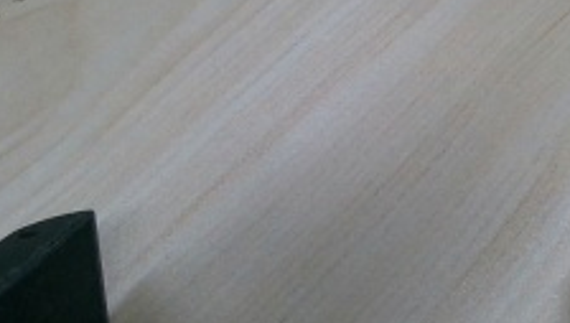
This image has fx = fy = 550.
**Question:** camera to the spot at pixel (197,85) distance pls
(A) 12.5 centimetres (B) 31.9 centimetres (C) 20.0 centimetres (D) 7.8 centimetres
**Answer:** A

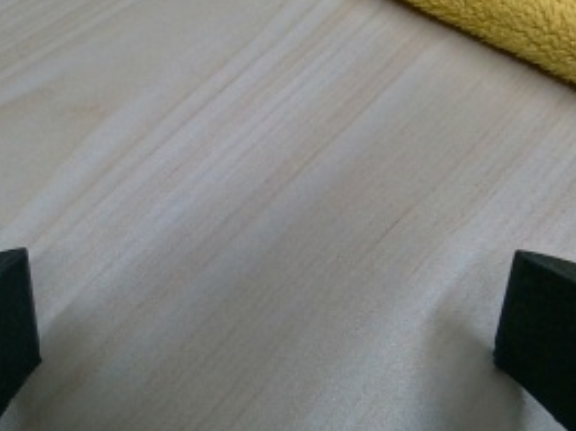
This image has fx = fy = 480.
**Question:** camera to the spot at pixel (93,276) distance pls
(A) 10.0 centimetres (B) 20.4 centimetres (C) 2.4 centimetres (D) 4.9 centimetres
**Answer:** A

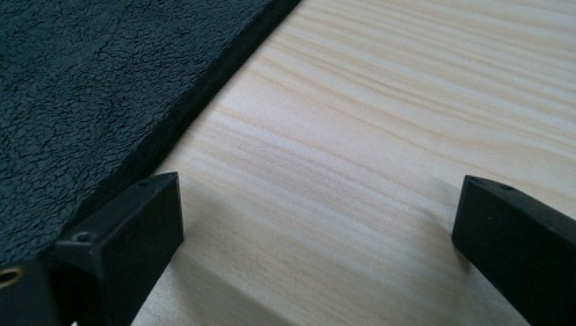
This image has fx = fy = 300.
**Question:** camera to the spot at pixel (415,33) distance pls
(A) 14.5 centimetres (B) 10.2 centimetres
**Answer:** A

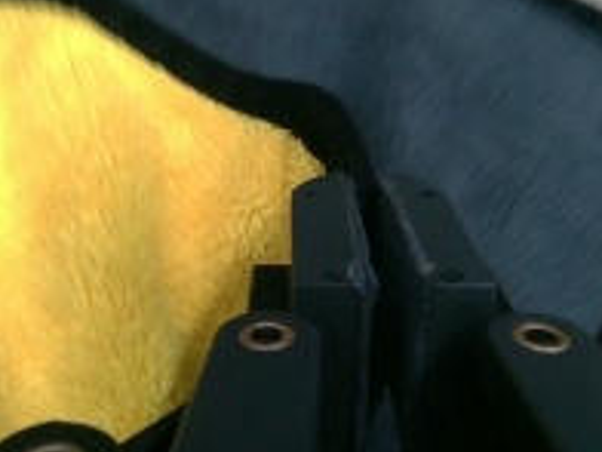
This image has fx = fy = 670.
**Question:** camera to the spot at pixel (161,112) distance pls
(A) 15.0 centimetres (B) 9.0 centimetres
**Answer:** A

